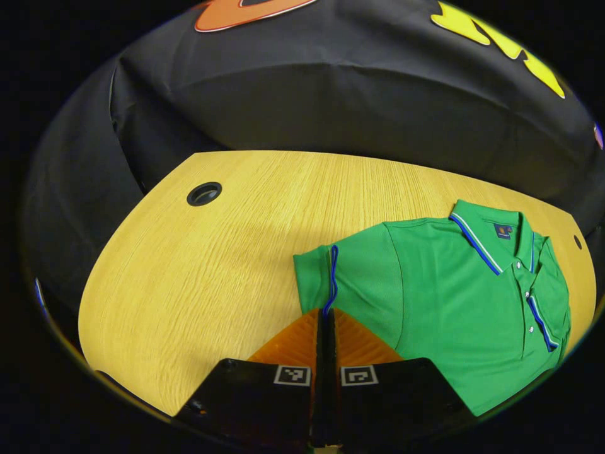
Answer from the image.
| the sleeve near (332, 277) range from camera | 161 mm |
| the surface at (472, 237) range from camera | 169 mm |
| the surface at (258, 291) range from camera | 161 mm |
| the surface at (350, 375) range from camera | 58 mm |
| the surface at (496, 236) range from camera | 169 mm |
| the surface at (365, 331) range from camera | 103 mm |
